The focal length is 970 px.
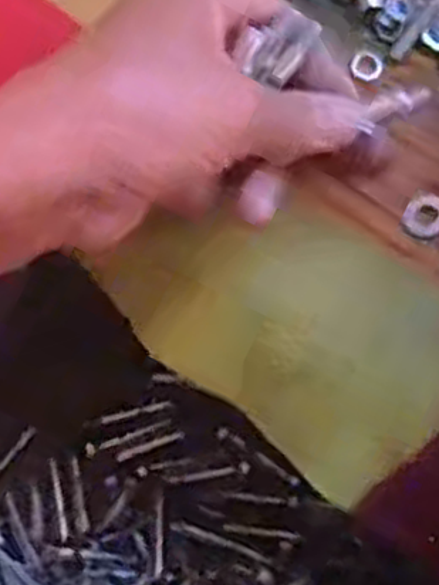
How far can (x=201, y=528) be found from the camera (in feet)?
1.910

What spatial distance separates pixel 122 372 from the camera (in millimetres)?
594

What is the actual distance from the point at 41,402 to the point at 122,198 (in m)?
0.321

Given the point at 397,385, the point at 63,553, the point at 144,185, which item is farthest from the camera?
the point at 63,553

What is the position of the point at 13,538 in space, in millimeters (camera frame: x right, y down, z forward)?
(-123, 147, 575)

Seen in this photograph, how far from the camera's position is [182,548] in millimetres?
571

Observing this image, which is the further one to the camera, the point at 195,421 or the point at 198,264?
the point at 195,421

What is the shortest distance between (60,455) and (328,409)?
0.899 ft

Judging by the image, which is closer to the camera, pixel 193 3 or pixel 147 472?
pixel 193 3

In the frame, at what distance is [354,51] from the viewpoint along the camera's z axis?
38.1 cm

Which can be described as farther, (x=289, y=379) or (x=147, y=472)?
(x=147, y=472)

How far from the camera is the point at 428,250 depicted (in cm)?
35.7

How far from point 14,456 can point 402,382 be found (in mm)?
308

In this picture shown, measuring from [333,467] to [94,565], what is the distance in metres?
0.259

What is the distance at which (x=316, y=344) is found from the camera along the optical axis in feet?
1.148

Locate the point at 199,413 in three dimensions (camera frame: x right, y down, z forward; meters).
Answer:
(-0.013, 0.074, 0.592)

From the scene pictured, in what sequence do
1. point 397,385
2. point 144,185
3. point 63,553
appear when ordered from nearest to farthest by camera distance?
point 144,185
point 397,385
point 63,553

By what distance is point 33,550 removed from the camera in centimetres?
57.5

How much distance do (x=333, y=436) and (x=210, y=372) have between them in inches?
1.99

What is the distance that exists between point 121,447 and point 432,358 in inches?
11.34

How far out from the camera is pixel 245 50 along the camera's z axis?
1.015 ft

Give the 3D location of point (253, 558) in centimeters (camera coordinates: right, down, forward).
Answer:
(1.9, 15.4, 57.0)

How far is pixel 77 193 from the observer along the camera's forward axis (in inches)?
11.06
